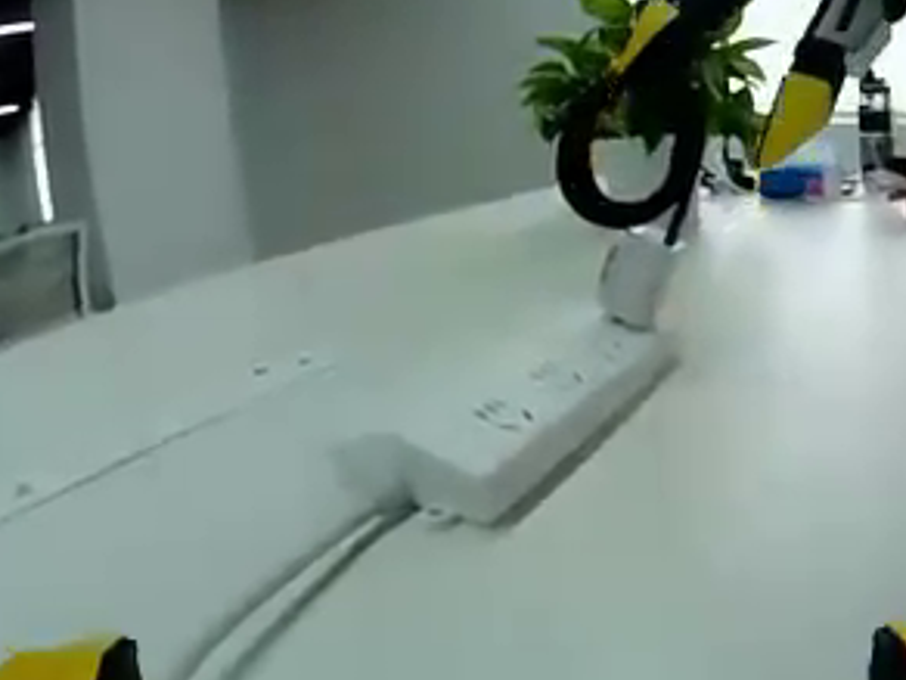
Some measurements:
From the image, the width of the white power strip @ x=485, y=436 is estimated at 5.7 centimeters.
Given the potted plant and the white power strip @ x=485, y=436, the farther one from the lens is the potted plant.
